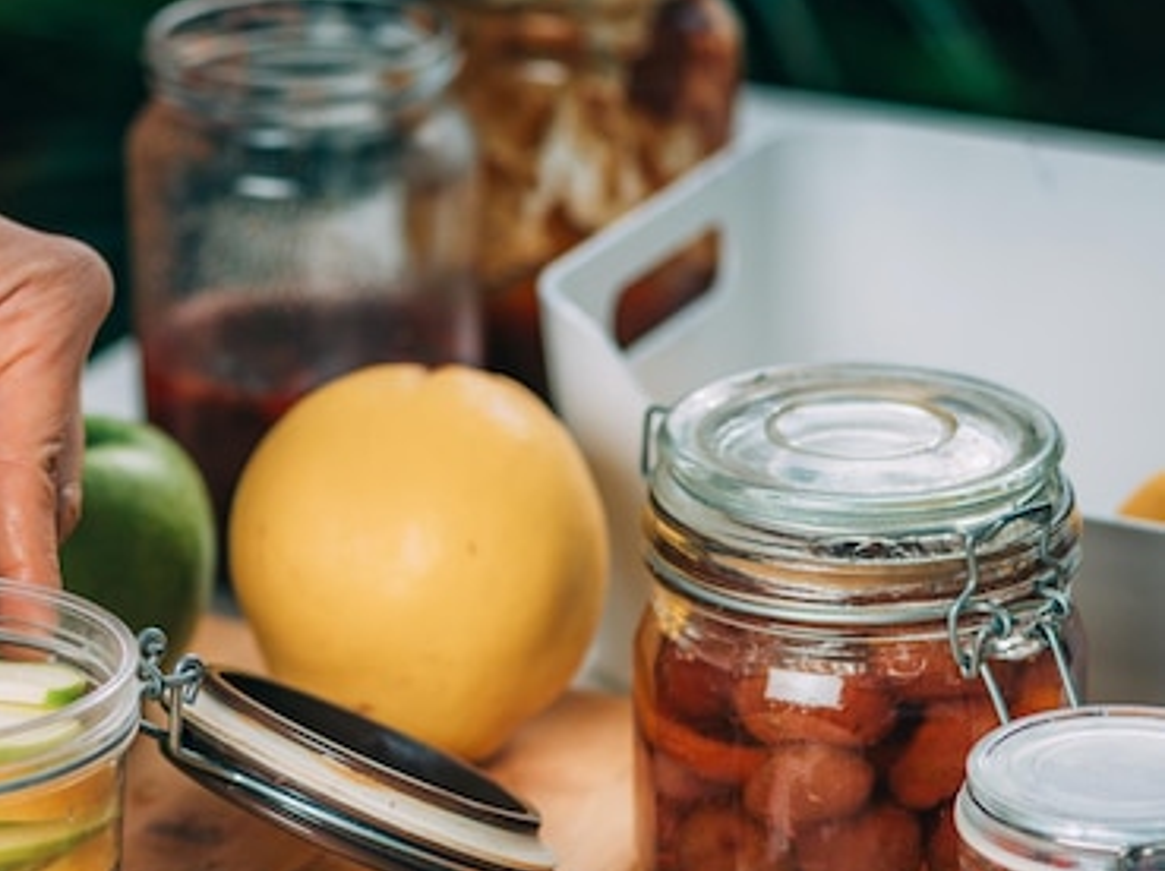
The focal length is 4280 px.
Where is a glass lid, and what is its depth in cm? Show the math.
Location: (854, 452)
Opposite edges: (651, 452), (1059, 452)
Size in the image = 1059 - 651 = 408 px
Real size ≈ 9.6 cm
Depth = focal length * real size / size in the image = 4280 * 9.6 / 408 = 100.7 cm
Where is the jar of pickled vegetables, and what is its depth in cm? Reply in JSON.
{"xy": [4, 844], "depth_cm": 93.7}
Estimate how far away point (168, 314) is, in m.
1.242
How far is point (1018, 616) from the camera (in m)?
0.993
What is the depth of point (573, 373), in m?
1.142
